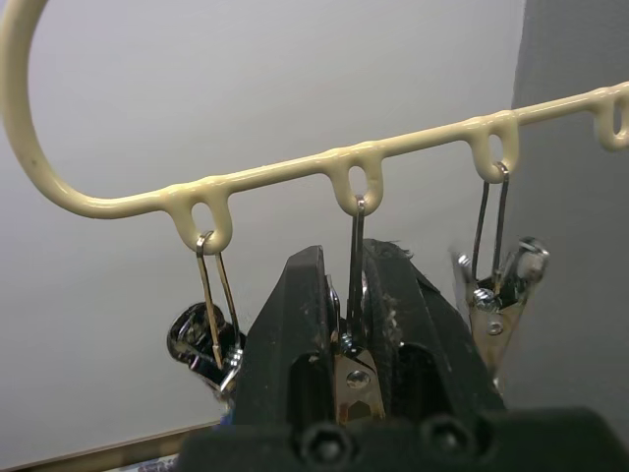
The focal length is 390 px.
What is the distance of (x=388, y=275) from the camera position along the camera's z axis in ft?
0.263

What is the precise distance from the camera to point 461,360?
6.3 centimetres

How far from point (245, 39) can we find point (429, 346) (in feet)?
2.392

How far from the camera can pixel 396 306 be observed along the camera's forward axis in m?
0.071

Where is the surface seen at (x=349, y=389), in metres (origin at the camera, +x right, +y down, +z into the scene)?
(0.007, 0.037, 0.090)

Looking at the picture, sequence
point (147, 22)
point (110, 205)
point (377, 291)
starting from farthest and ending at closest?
point (147, 22)
point (110, 205)
point (377, 291)

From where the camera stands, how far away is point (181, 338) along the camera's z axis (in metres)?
0.156

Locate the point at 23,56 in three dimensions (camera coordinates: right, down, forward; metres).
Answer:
(-0.077, -0.046, 0.099)

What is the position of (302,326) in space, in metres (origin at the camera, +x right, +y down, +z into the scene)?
(-0.003, 0.017, 0.070)

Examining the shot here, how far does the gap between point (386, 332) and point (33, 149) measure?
0.106 meters

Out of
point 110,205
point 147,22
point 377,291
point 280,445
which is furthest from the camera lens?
point 147,22

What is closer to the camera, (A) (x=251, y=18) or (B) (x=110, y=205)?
(B) (x=110, y=205)

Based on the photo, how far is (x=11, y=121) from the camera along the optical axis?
0.331 feet

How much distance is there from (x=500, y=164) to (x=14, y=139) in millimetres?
144

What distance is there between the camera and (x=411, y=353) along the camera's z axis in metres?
0.064

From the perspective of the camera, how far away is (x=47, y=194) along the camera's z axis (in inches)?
4.25

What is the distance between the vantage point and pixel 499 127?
0.119 m

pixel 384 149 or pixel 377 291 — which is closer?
pixel 377 291

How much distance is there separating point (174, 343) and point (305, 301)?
104mm

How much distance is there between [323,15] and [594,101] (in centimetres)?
66.3

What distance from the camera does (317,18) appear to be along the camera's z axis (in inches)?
27.02

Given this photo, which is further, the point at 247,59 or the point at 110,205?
the point at 247,59
